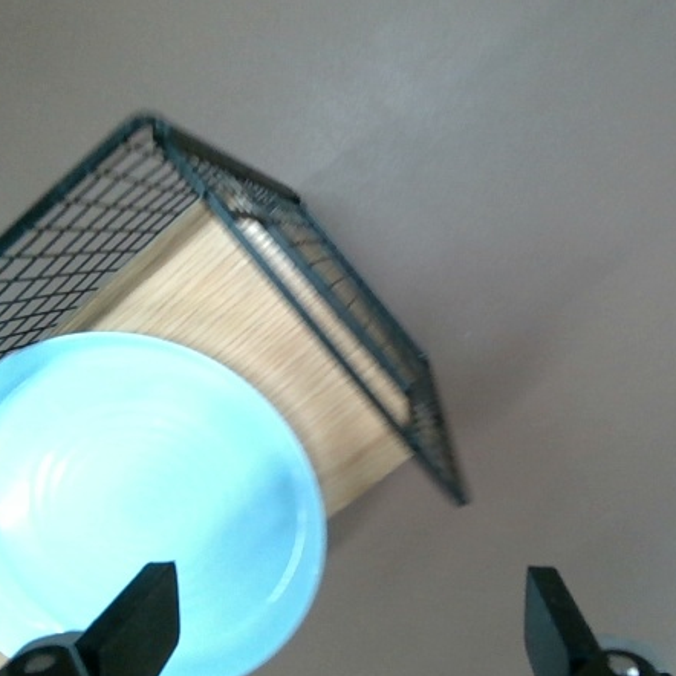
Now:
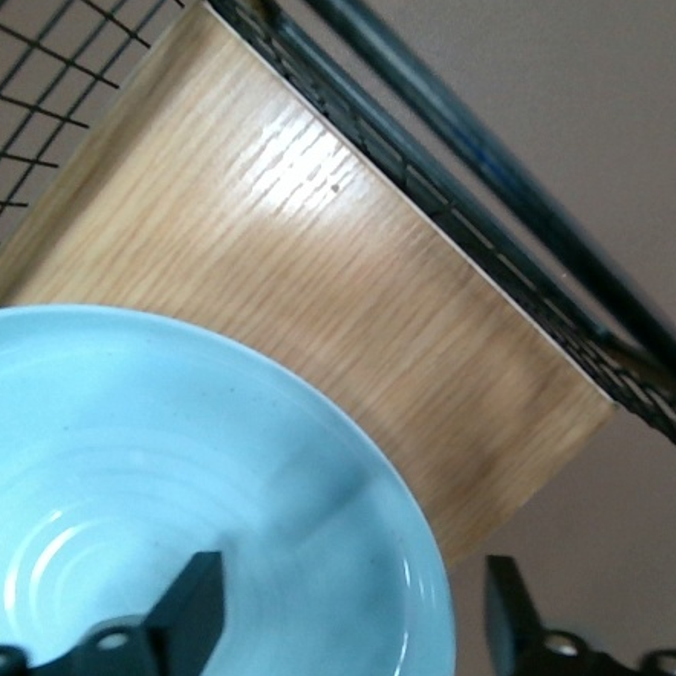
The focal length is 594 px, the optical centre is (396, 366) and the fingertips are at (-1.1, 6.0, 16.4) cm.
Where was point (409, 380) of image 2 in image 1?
[319, 398]
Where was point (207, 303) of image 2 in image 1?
[210, 339]
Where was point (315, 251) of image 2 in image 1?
[274, 319]
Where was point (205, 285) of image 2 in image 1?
[211, 328]
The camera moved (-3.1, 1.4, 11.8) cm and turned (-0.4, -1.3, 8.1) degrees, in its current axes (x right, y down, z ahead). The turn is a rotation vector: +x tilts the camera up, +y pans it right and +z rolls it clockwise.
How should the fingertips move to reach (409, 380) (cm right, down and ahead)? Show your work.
Match in image 1: (319, 398)
Lens distortion: small
Corrected for the turn = (319, 398) rotated by (0.4, 1.3, -8.1) degrees = (338, 403)
Parallax in x = 338 − 409 = -71 px
Pixels from centre = 338 − 396 = -58 px
Depth = (focal length × move right − pixels from centre × move ahead) ÷ parallax = (594 × (-3.1) − (-58) × 11.8) ÷ (-71) = (-1841.4 − (-684.4)) ÷ (-71) = -1157 ÷ (-71) = 16.3 cm
Right of the camera = (x − centre x) × depth ÷ focal length = (409 − 396) × 16.3 ÷ 594 = 0.4 cm
Down from the camera = (y − centre y) × depth ÷ focal length = (380 − 366) × 16.3 ÷ 594 = 0.4 cm
From the fingertips = (right, down, depth) − fingertips = (0.4, 0.4, 16.3) − (-1.1, 6.0, 16.4) = (1.5, -5.6, -0.1) cm
Would the fingertips close on that exact spot? no
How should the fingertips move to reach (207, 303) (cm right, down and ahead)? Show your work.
Match in image 1: (210, 339)
Lens distortion: small
Corrected for the turn = (210, 339) rotated by (0.4, 1.3, -8.1) degrees = (222, 360)
Parallax in y = 360 − 303 = 57 px
Pixels from centre = 360 − 366 = -6 px
Depth = (focal length × move down − pixels from centre × move ahead) ÷ parallax = (594 × 1.4 − (-6) × 11.8) ÷ 57 = (831.6 − (-70.8)) ÷ 57 = 902.4 ÷ 57 = 15.8 cm
Right of the camera = (x − centre x) × depth ÷ focal length = (207 − 396) × 15.8 ÷ 594 = -5.0 cm
Down from the camera = (y − centre y) × depth ÷ focal length = (303 − 366) × 15.8 ÷ 594 = -1.7 cm
From the fingertips = (right, down, depth) − fingertips = (-5.0, -1.7, 15.8) − (-1.1, 6.0, 16.4) = (-3.9, -7.7, -0.6) cm
Would the fingertips close on that exact spot? no
